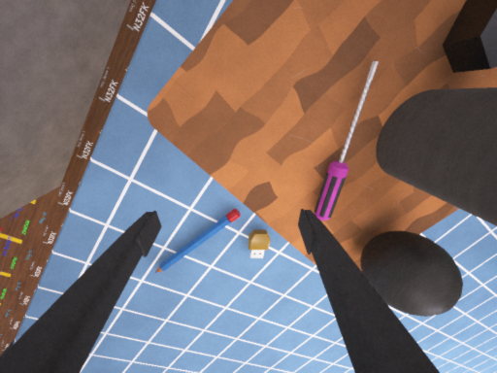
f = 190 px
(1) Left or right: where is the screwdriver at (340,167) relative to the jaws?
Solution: right
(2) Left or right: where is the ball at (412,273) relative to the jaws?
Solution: right
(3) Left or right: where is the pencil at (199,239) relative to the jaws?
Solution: left
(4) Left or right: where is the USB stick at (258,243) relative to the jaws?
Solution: right
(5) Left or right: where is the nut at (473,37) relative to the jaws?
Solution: right
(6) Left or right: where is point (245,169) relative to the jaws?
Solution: right
